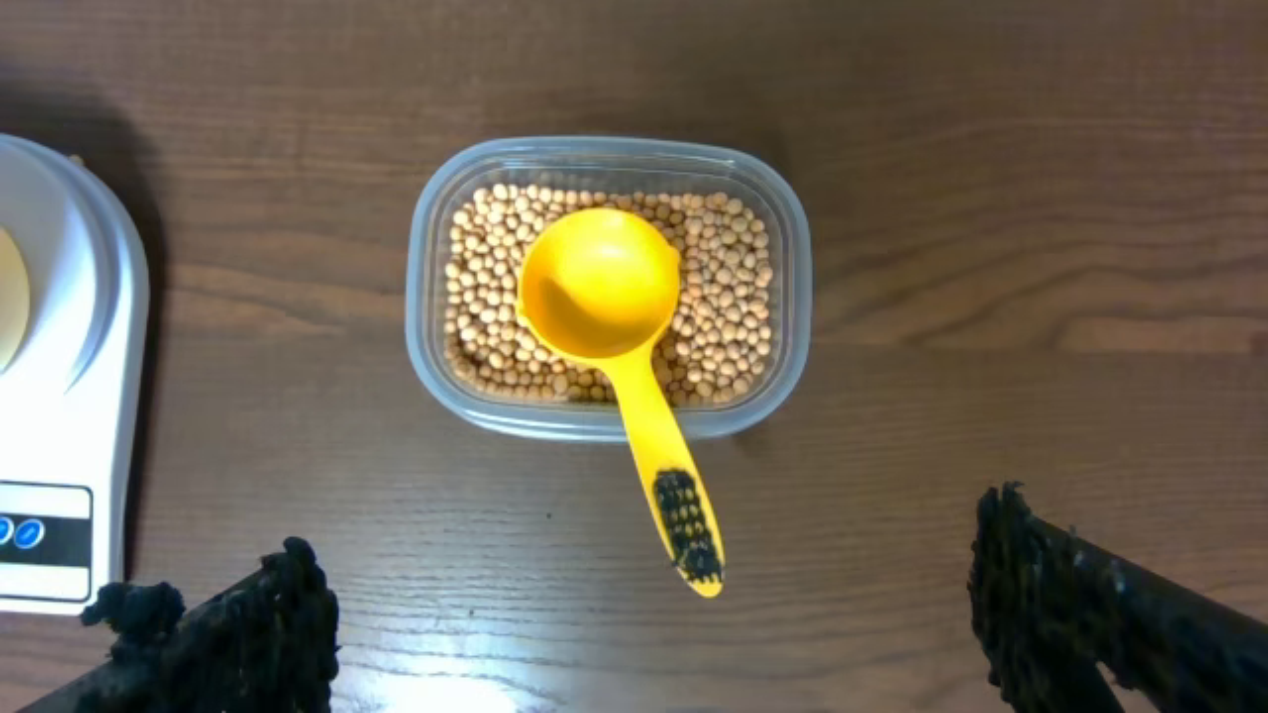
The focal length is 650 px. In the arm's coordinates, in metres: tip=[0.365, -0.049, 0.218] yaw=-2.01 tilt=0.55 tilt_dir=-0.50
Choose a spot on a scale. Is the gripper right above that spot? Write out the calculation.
Scale: at (72, 369)
Where the gripper would land: (612, 477)
Offset right in the picture ≈ -0.245 m
Offset up in the picture ≈ 0.048 m
Picture right, in the arm's axes = (cos(yaw), sin(yaw)) = (cos(-2.01), sin(-2.01)) = (-0.425, -0.905)
Picture up, in the arm's axes = (-sin(yaw), cos(yaw)) = (0.905, -0.425)
Move = offset right * picture right + offset up * picture up = -0.245 * (-0.425, -0.905) + 0.048 * (0.905, -0.425) = (0.148, 0.201) m
New position = tip + move = (0.365, -0.049) + (0.148, 0.201) = (0.513, 0.152) m
Distance to move = sqrt(0.148^2 + 0.201^2) = 0.250 m
Lined up (within 0.02 m)? 0.250 >= 0.02, so no
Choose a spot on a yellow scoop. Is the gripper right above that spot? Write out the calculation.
Yellow scoop: at (597, 305)
Where the gripper would land: (612, 477)
Offset right in the picture ≈ -0.008 m
Offset up in the picture ≈ 0.075 m
Picture right, in the arm's axes = (cos(yaw), sin(yaw)) = (cos(-2.01), sin(-2.01)) = (-0.425, -0.905)
Picture up, in the arm's axes = (-sin(yaw), cos(yaw)) = (0.905, -0.425)
Move = offset right * picture right + offset up * picture up = -0.008 * (-0.425, -0.905) + 0.075 * (0.905, -0.425) = (0.071, -0.025) m
New position = tip + move = (0.365, -0.049) + (0.071, -0.025) = (0.436, -0.074) m
Distance to move = sqrt(0.071^2 + (-0.025)^2) = 0.075 m
Lined up (within 0.02 m)? 0.075 >= 0.02, so no
